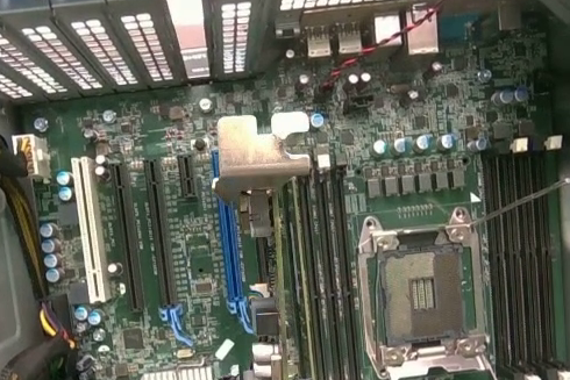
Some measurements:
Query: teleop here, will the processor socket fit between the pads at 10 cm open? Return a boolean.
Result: True
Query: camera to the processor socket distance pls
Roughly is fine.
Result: Approx. 28 cm
